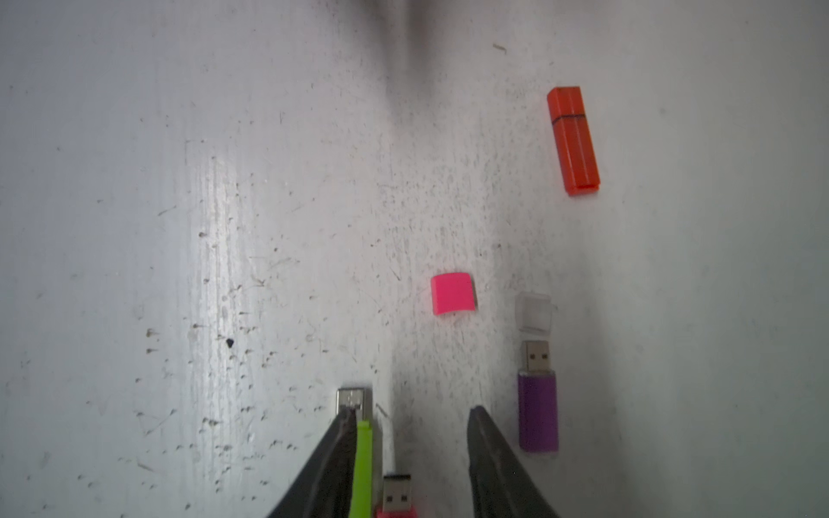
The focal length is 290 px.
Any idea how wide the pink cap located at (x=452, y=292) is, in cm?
Somewhere near 2.0 centimetres.
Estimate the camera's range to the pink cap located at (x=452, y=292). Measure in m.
0.134 metres from the camera.
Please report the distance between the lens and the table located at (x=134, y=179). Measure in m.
0.128 metres.
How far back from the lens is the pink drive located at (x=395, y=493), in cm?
Close to 12.2 centimetres.
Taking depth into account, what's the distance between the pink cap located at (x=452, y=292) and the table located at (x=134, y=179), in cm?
Roughly 14.8 centimetres.
